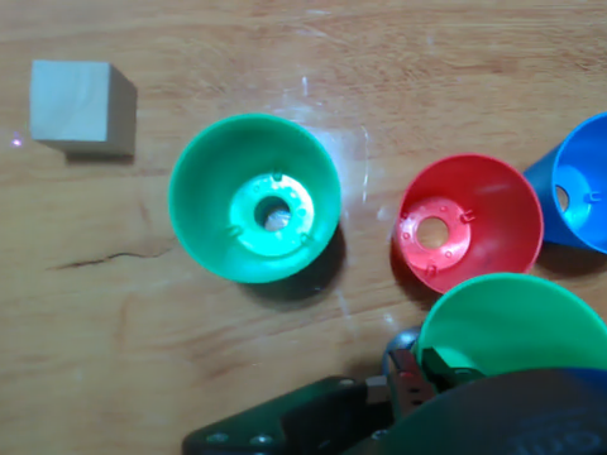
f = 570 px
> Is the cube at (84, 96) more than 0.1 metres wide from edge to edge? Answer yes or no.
No.
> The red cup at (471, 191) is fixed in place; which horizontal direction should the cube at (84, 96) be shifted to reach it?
right
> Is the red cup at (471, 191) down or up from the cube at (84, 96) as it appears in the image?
down
